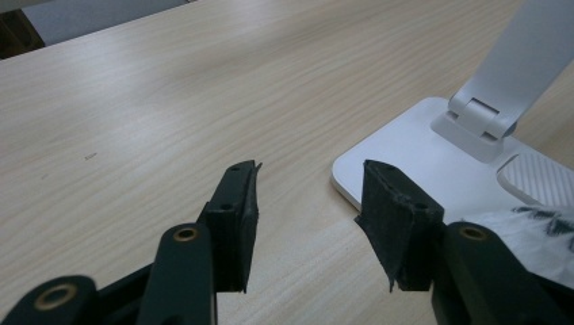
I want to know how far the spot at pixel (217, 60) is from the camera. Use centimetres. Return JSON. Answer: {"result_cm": 30.4}
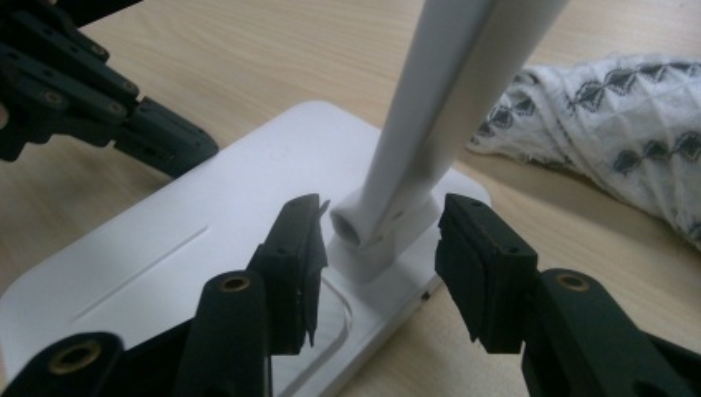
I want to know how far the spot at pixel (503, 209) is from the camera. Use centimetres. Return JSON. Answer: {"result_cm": 16.2}
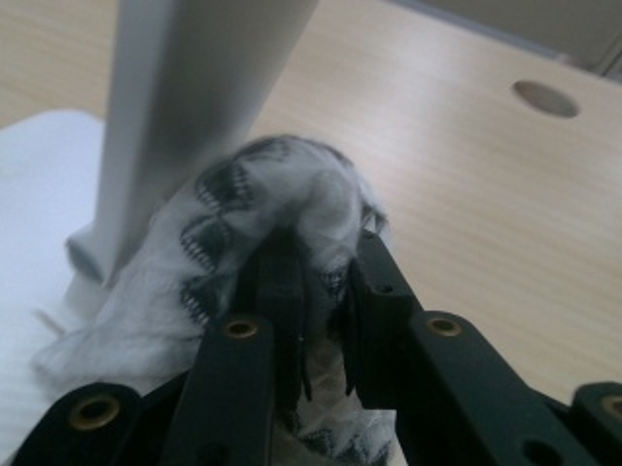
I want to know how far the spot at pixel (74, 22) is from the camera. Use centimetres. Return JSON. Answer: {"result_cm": 25.4}
